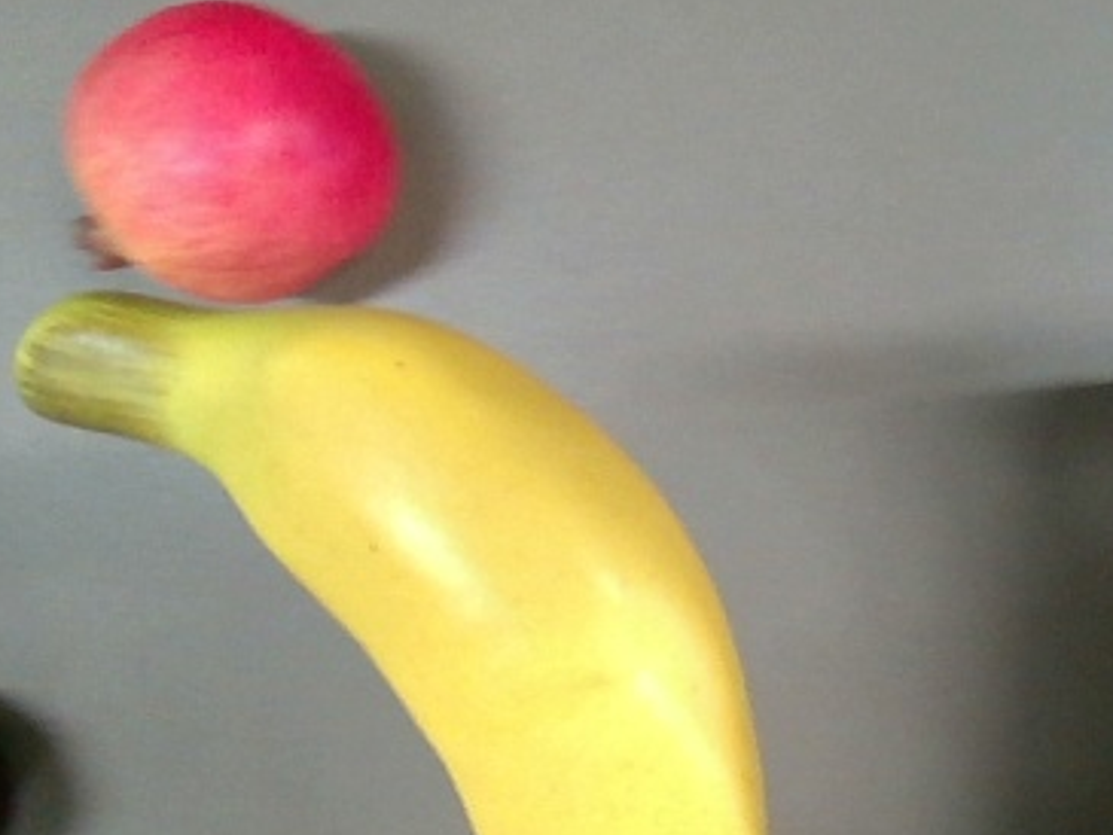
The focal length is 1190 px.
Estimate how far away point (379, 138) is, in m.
0.309
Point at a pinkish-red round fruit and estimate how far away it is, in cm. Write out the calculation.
Location: (230, 141)
Edge pixels: (65, 150), (394, 150)
Span in pixels = 394 − 65 = 329 px
Physical span ≈ 7.9 cm
Depth = focal length × physical span ÷ span in pixels = 1190 × 7.9 ÷ 329 = 28.6 cm
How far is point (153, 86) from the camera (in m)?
0.279
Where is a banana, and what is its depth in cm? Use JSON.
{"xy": [468, 522], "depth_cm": 12.7}
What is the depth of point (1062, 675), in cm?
35.2
